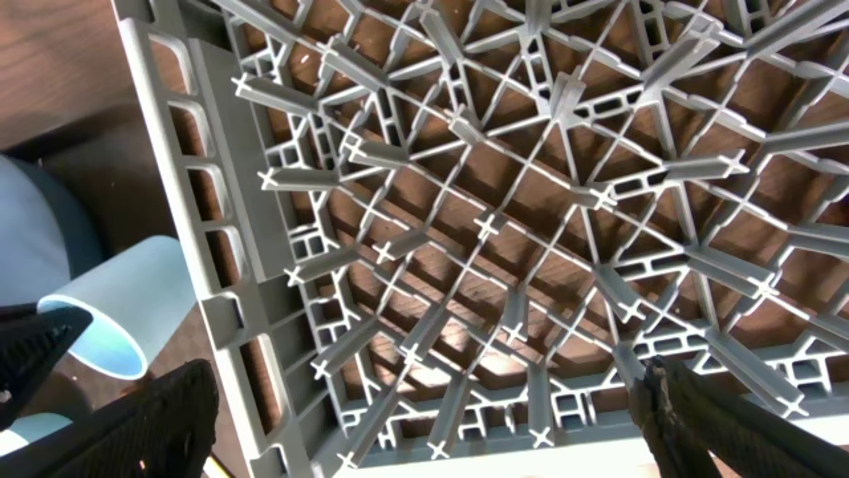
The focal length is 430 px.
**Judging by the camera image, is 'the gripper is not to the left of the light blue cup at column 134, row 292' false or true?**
true

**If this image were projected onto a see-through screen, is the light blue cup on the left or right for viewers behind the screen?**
right

